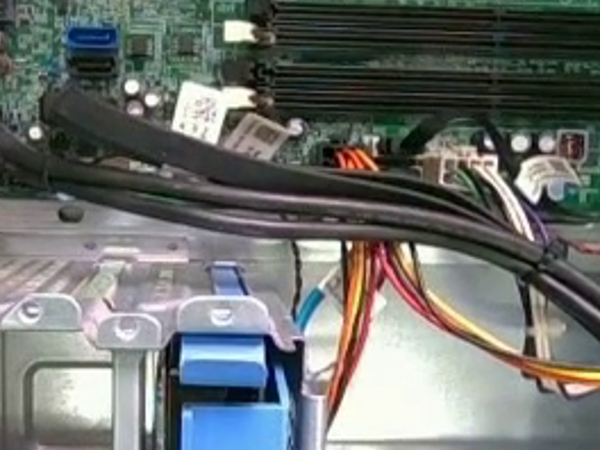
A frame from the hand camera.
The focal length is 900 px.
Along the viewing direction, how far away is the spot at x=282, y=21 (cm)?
Around 30.6 cm.
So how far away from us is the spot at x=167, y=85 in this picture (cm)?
Around 30.7 cm.
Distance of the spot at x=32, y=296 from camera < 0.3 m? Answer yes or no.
Yes.
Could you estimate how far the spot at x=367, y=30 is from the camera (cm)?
Around 31.2 cm.
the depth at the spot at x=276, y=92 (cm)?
Around 30.6 cm.
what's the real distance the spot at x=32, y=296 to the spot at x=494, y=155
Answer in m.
Around 0.185 m.
